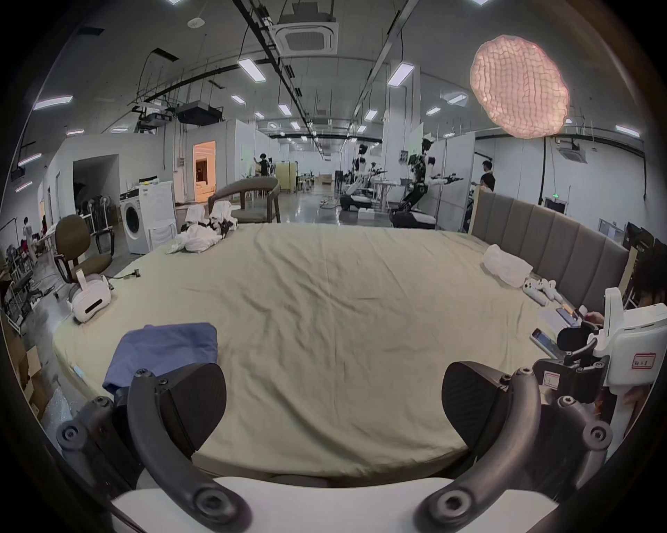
(1) How much distance lies between the surface at 307,414 and the surface at 413,234, point to point?
Options: 3.6 feet | 6.0 feet
Solution: 3.6 feet
(2) does the surface at 413,234 exceed 8.9 feet in distance from the camera
Options: No | Yes
Solution: No
(3) Next: the surface at 448,185 or the surface at 189,141, which is closer to the camera?
Options: the surface at 189,141 | the surface at 448,185
Solution: the surface at 448,185
(4) What's the distance from my viewpoint to the surface at 307,414?
Options: 0.7 feet | 4.4 feet | 2.4 feet | 1.3 feet
Solution: 0.7 feet
(5) From where this photo was taken, how far away is the surface at 291,188?
Options: 22.6 feet | 11.9 feet
Solution: 22.6 feet
(6) How far off is the surface at 460,115 from whoever took this picture?
Options: 4.3 feet | 18.5 feet | 7.0 feet | 11.4 feet
Solution: 18.5 feet
(7) At what distance from the camera does the surface at 444,179 appear?
Options: 5.3 feet | 7.7 feet
Solution: 7.7 feet
(8) Can you estimate how far the surface at 448,185 is from the surface at 291,188?
Options: 12.8 feet | 18.2 feet | 26.0 feet | 37.2 feet
Solution: 18.2 feet
